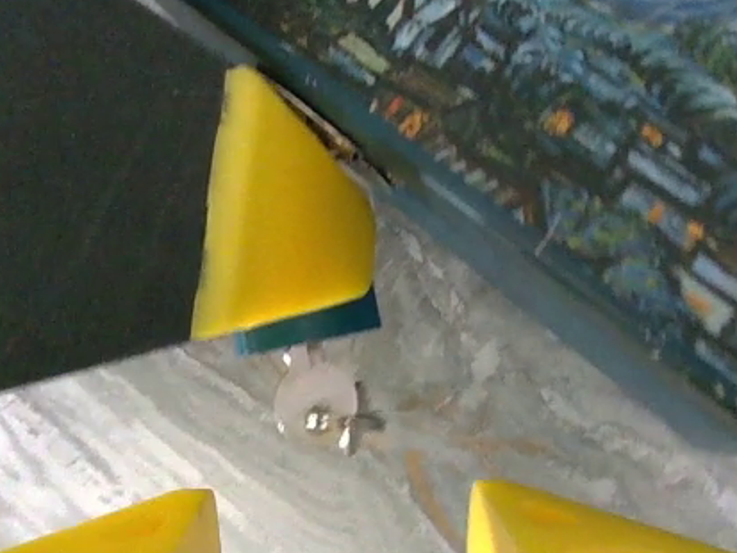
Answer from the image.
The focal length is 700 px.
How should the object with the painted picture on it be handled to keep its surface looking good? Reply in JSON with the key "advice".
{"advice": "Hold it by its plain border and avoid scraping the painted picture."}
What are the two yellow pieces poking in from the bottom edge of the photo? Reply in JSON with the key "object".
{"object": "gripper fingers"}
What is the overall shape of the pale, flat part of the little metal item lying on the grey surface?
Roughly round
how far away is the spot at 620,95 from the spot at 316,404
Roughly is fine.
Approximately 106 millimeters
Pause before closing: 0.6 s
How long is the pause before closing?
The pause before closing is 0.6 s.
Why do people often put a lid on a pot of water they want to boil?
A lid traps heat so the water boils sooner.
